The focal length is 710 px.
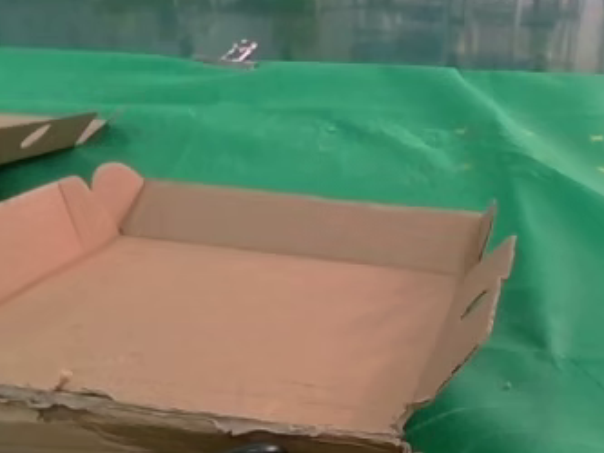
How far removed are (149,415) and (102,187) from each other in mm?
222

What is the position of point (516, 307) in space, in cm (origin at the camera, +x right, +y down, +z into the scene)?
(11.6, 4.4, 37.5)

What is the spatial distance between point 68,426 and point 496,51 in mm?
2916

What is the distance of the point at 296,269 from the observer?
41.3cm

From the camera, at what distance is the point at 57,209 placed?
1.417 feet

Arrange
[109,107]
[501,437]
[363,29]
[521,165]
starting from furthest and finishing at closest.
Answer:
[363,29] > [109,107] > [521,165] > [501,437]

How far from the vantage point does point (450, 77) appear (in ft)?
2.237

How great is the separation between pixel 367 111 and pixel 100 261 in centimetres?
28.4

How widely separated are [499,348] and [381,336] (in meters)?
0.063

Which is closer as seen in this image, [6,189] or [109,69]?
[6,189]

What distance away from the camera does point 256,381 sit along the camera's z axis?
0.303 meters

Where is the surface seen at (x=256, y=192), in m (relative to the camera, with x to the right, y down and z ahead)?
(-0.028, -0.022, 0.469)

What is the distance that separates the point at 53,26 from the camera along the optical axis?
3.593 meters

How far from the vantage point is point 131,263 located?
1.422 ft

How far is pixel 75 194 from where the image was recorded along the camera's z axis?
0.446 meters

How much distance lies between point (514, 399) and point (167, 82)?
0.508 meters

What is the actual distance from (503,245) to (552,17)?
127.85 inches

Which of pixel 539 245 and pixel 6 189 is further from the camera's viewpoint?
pixel 6 189

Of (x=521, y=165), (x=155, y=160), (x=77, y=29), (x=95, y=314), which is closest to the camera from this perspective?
(x=95, y=314)

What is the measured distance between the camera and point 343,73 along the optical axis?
2.319ft

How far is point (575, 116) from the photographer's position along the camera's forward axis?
1.939 ft

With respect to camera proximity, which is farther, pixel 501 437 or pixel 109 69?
pixel 109 69

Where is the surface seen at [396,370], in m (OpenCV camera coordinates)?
(0.041, 0.062, 0.304)
